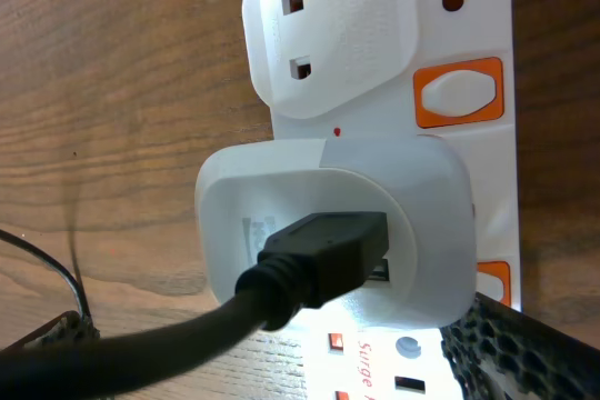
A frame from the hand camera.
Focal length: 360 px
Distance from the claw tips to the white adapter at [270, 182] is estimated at four centimetres.
